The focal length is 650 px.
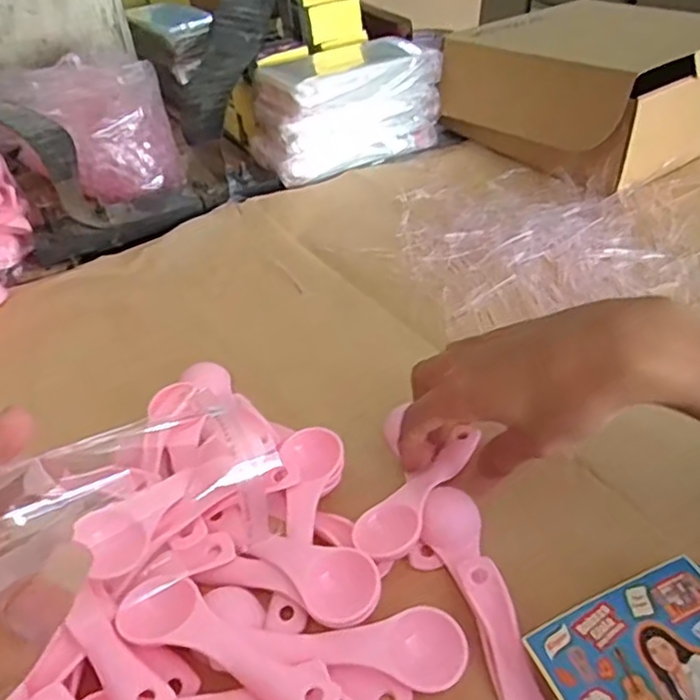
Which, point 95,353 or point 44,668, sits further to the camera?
point 95,353

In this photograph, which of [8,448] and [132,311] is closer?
[8,448]

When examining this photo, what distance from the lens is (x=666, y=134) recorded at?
2.151 ft

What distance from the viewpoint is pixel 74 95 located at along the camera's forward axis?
0.65 meters

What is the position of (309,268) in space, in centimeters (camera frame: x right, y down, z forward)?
(-3.4, -6.9, 55.5)

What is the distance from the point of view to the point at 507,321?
47.6 centimetres

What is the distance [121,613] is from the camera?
307mm

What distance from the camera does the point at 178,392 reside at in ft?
1.34

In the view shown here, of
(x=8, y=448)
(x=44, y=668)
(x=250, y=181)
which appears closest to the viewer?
(x=8, y=448)

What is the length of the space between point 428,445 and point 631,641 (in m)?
0.16

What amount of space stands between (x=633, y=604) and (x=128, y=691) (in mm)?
222

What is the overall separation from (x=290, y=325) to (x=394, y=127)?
33.2 centimetres

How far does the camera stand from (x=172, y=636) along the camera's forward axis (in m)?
0.30

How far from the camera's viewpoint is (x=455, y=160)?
2.314 ft

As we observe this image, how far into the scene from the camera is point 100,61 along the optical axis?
0.71 m

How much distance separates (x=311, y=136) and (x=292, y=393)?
32.9 cm

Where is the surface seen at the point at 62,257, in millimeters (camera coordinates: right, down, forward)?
(-254, -82, 589)

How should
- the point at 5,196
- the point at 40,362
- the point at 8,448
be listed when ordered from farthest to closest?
the point at 5,196 → the point at 40,362 → the point at 8,448

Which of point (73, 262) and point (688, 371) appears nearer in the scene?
point (688, 371)

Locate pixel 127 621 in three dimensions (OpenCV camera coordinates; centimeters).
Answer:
(-10.1, 12.4, 30.4)

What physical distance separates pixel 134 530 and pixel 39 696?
0.08 metres

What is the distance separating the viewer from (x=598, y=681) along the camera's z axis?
265mm

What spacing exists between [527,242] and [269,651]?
373 mm
